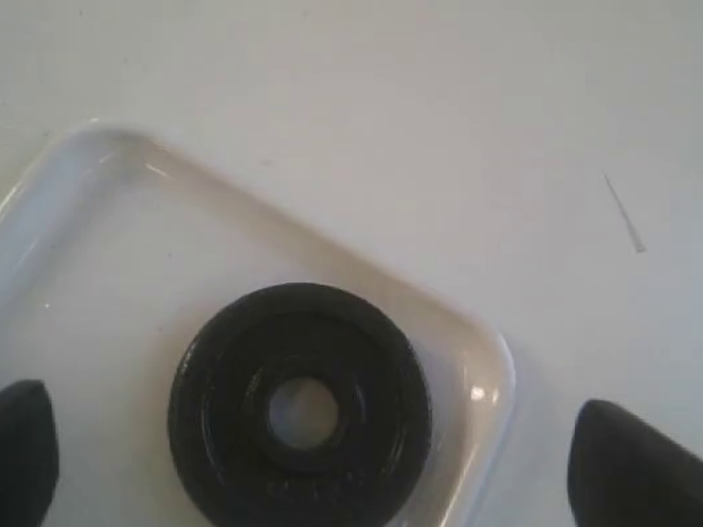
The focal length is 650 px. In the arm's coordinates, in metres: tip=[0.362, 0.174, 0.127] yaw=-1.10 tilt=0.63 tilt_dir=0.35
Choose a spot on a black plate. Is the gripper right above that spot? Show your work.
Black plate: pixel (299, 416)
Spot straight below the gripper: (292, 466)
Offset right in the picture ≈ 0.003 m
Offset up in the picture ≈ 0.017 m
Picture right, in the arm's axes = (cos(yaw), sin(yaw)) = (cos(-1.10), sin(-1.10)) = (0.454, -0.891)
Picture up, in the arm's axes = (-sin(yaw), cos(yaw)) = (0.891, 0.454)
Move = offset right × picture right + offset up × picture up = 0.003 × (0.454, -0.891) + 0.017 × (0.891, 0.454) = (0.017, 0.005) m
New position = tip + move = (0.362, 0.174) + (0.017, 0.005) = (0.379, 0.179) m
Length of the move = √(0.017² + 0.005²) = 0.018 m
Lined up (within 0.02 m)? 0.018 < 0.02, so yes
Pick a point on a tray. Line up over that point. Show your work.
Tray: pixel (109, 264)
Spot straight below the gripper: (292, 466)
Offset right in the picture ≈ -0.071 m
Offset up in the picture ≈ 0.073 m
Picture right, in the arm's axes = (cos(yaw), sin(yaw)) = (cos(-1.10), sin(-1.10)) = (0.454, -0.891)
Picture up, in the arm's axes = (-sin(yaw), cos(yaw)) = (0.891, 0.454)
Move = offset right × picture right + offset up × picture up = -0.071 × (0.454, -0.891) + 0.073 × (0.891, 0.454) = (0.033, 0.096) m
New position = tip + move = (0.362, 0.174) + (0.033, 0.096) = (0.395, 0.270) m
Length of the move = √(0.033² + 0.096²) = 0.102 m
Lined up to begin with (within 0.02 m)? 0.102 ≥ 0.02, so no
